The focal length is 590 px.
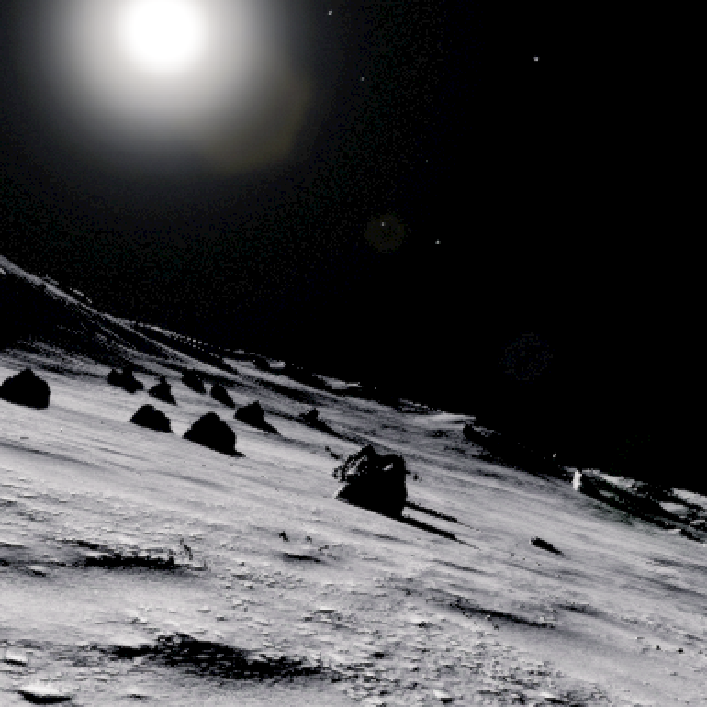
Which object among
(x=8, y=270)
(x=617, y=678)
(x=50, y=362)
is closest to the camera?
(x=617, y=678)

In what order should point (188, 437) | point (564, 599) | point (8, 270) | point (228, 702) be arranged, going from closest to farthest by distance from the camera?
point (228, 702) < point (564, 599) < point (188, 437) < point (8, 270)

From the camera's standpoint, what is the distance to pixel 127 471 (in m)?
6.02

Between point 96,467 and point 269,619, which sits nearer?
point 269,619

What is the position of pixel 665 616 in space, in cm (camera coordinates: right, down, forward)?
(366, 305, 670)

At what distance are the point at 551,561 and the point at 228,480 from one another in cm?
599

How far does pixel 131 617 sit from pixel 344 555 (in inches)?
98.7

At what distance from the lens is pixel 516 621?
3.94 metres

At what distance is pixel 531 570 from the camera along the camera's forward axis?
763cm

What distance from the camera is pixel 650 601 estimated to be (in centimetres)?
806

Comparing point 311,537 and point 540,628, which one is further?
point 311,537

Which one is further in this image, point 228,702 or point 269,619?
point 269,619

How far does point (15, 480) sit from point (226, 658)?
8.64 feet

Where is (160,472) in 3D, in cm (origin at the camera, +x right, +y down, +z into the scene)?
(-190, 120, 666)

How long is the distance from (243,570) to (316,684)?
1359mm

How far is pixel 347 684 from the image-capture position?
2.19 m

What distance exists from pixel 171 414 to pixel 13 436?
81.9 feet

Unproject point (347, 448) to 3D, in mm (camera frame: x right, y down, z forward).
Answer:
(32, 5834, 37846)

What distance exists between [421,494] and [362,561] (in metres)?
17.8

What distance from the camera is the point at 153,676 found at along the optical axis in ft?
6.24

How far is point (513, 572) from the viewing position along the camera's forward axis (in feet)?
22.2

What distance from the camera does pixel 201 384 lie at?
5405 centimetres

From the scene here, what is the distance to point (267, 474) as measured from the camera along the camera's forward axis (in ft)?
37.5
